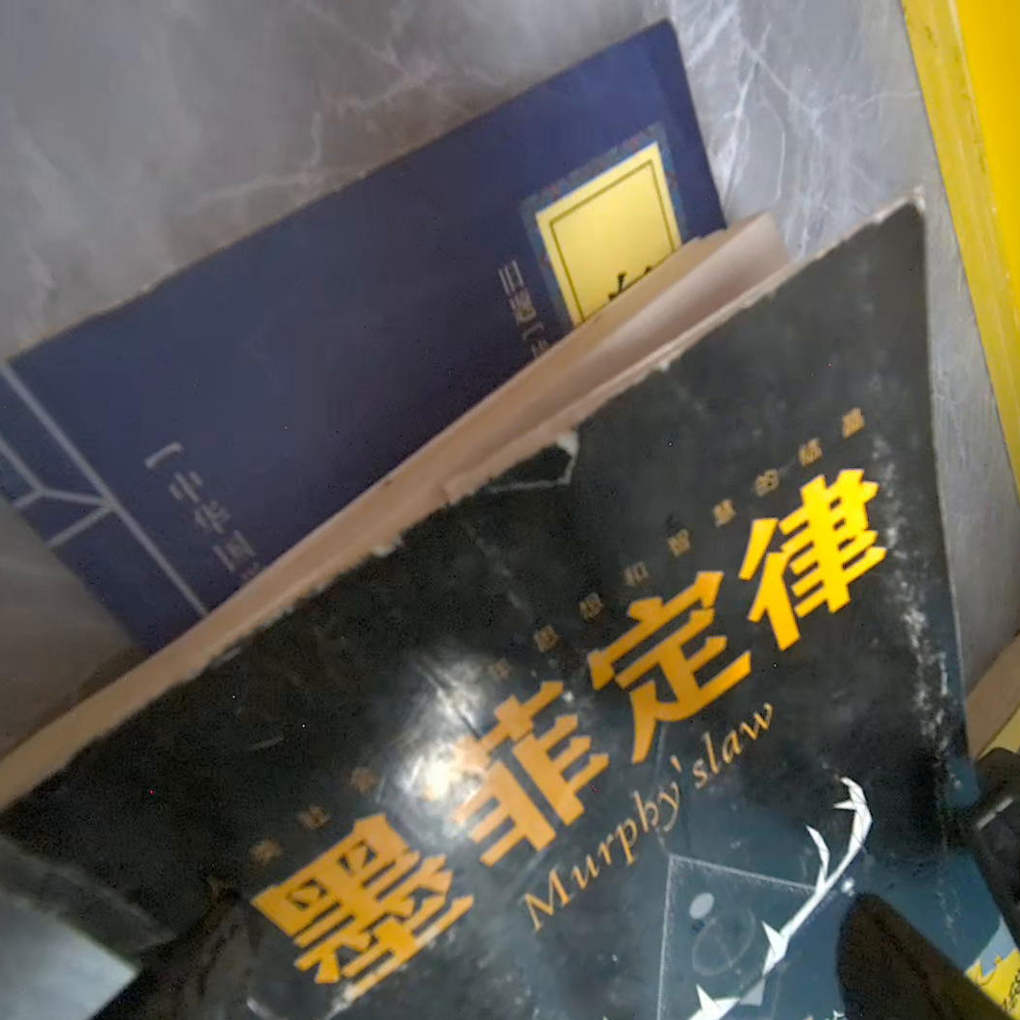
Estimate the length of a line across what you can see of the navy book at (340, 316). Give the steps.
True span ≈ 13.1 cm
Opposite edges: (39, 533), (684, 69)
Span in pixels = √((684 - 39)² + (533 - 69)²) = 795 px
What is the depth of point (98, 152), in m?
0.085
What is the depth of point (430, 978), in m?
0.110
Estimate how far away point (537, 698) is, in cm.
10.0
